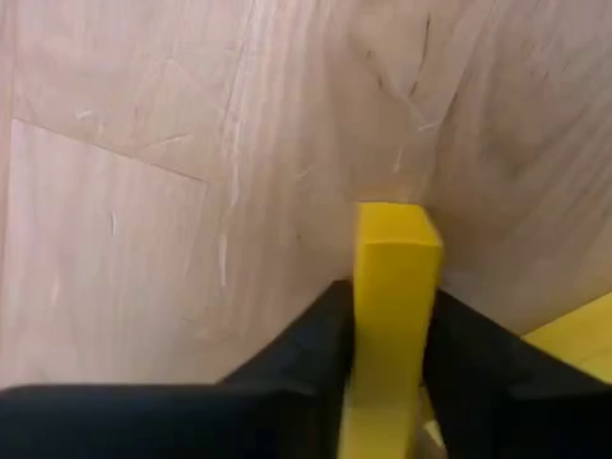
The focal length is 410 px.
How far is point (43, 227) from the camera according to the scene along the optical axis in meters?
0.10

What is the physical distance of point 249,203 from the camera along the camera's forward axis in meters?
0.09

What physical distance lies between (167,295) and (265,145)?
0.05 metres

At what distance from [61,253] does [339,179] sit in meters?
0.07

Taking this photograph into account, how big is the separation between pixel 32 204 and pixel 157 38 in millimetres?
49

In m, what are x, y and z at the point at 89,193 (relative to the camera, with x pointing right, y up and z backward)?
(-0.049, 0.008, -0.097)

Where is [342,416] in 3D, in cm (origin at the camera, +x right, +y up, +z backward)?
(0.8, -3.9, -8.5)

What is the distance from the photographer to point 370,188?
89 millimetres

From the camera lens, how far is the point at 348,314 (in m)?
0.09

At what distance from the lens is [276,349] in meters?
0.07

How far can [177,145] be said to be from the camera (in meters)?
0.09

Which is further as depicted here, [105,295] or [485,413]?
[105,295]

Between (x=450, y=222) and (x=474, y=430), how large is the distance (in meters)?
0.04

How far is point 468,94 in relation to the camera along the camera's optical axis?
0.08 m

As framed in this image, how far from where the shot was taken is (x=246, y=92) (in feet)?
0.28

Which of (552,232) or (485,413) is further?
(552,232)

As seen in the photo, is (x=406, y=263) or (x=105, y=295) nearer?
(x=406, y=263)
